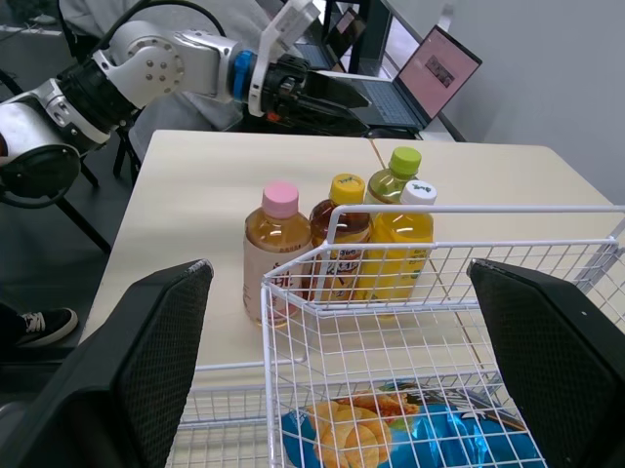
**Question:** Suppose the robot picks up the pink cap at pixel (280, 197), then the laptop. Which way does its hand move between the picks, left or right?
**Answer:** Right.

**Question:** In image terms, which way, left or right, should the gripper shift to go from the pink cap at pixel (280, 197) over to the laptop?
**Answer:** Right.

**Question:** Is the white cap at pixel (420, 192) most distant from the left or right edge of the photo?
**Answer:** Left.

